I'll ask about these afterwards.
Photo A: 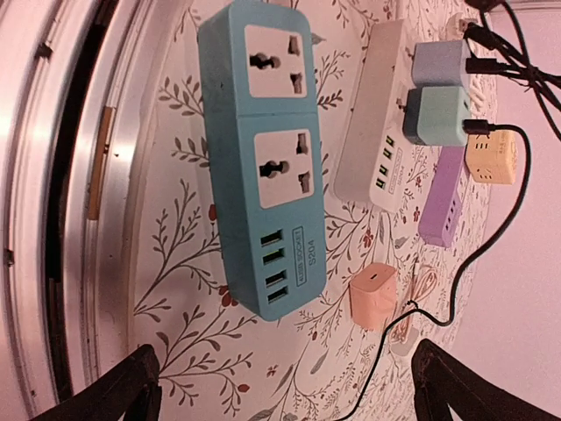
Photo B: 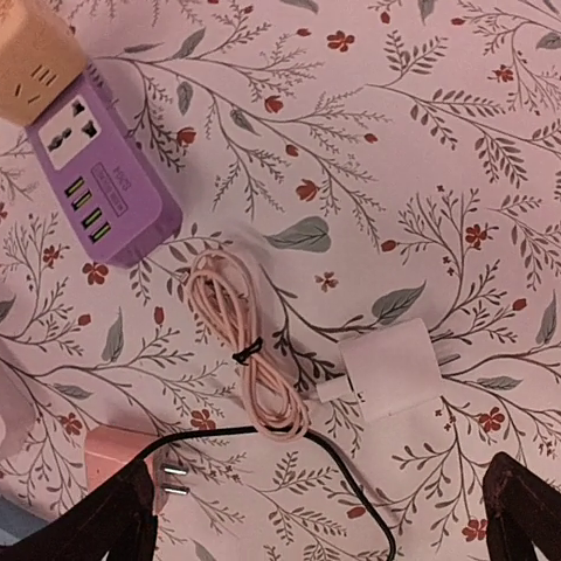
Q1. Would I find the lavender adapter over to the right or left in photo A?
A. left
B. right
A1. B

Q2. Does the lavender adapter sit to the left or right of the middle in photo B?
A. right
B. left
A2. B

